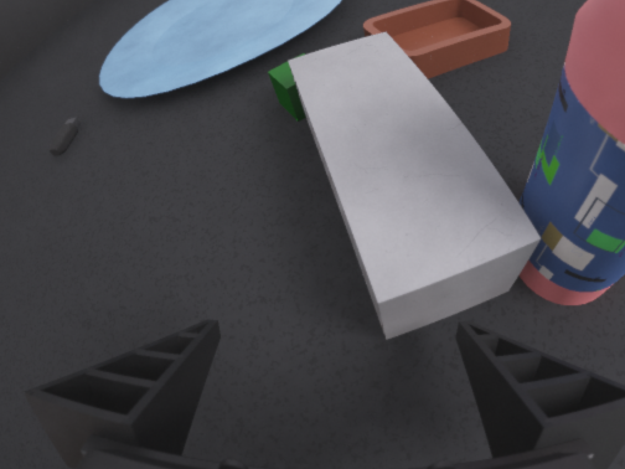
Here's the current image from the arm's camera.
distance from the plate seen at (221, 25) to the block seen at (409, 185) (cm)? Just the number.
29.1
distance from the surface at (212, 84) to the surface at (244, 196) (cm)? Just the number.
12.1
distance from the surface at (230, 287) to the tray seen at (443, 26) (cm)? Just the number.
23.2
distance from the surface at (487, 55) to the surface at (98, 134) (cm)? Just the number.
30.7
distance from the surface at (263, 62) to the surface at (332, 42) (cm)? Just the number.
5.5
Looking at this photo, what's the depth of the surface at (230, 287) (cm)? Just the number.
16.3
